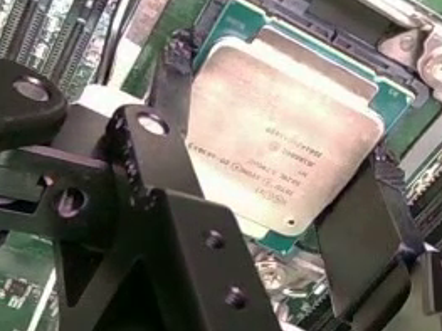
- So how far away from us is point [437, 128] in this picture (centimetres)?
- It's roughly 15.2 cm from the lens.
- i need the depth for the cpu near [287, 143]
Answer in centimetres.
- About 14.5 cm.
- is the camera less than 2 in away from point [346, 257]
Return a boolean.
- false
